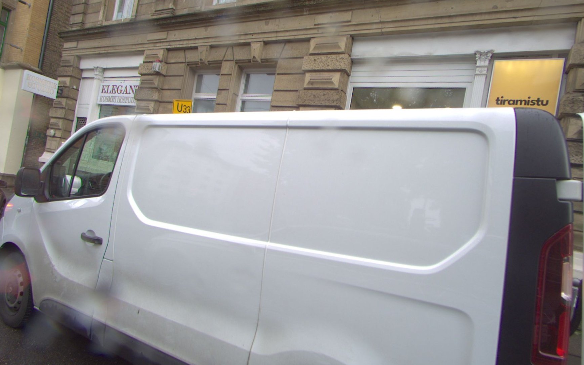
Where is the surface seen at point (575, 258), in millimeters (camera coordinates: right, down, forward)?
(993, 258, 1148)

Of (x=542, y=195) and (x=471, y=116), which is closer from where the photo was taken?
(x=542, y=195)

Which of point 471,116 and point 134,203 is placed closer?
point 471,116

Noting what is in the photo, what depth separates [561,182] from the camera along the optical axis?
106 centimetres

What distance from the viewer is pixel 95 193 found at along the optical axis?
230 cm

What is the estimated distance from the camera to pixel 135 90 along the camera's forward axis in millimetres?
9652

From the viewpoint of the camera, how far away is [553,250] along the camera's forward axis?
3.66ft

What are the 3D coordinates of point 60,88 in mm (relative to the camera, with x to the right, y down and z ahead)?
(-7883, -3071, 11436)

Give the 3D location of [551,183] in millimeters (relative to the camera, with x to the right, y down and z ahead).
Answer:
(800, 3, 1017)

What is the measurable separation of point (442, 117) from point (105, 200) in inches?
87.2

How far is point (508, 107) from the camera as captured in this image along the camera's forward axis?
1197mm

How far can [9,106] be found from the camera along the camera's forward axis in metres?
13.3

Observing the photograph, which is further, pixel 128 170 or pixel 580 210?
pixel 128 170

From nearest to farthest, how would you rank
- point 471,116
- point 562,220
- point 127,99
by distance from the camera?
point 562,220 < point 471,116 < point 127,99

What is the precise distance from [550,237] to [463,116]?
48 cm

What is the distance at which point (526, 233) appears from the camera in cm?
110

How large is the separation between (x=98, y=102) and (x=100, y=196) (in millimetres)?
9723

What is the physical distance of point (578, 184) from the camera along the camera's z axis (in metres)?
1.09

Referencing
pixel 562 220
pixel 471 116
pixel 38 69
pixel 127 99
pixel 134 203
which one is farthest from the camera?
pixel 38 69

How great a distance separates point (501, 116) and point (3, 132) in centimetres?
1734

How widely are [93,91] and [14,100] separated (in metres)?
5.20

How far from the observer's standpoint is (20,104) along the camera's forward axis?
1328 centimetres

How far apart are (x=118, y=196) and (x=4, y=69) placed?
16.1 m
